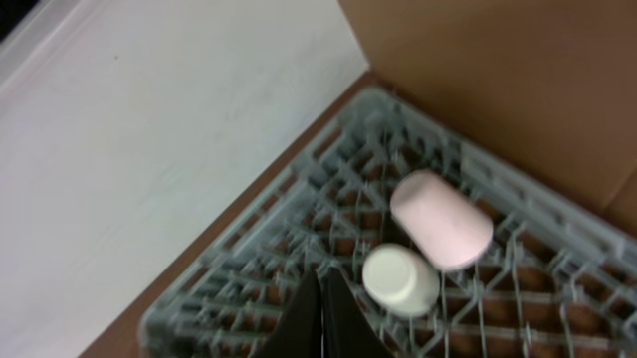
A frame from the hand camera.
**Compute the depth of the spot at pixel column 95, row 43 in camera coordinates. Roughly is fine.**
36 cm

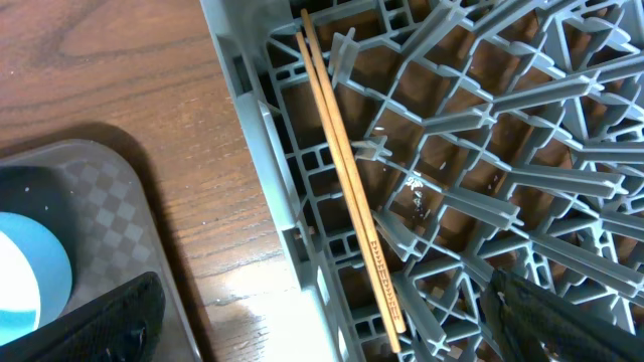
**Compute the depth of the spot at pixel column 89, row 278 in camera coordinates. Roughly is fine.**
26 cm

